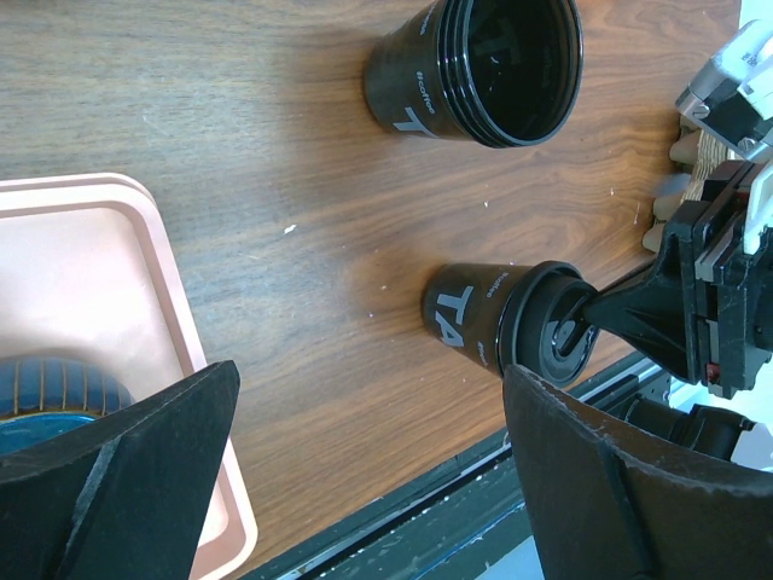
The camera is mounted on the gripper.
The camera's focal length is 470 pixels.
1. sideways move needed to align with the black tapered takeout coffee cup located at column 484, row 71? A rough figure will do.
0.07 m right
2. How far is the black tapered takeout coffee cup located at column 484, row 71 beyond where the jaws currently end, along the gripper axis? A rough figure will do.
0.22 m
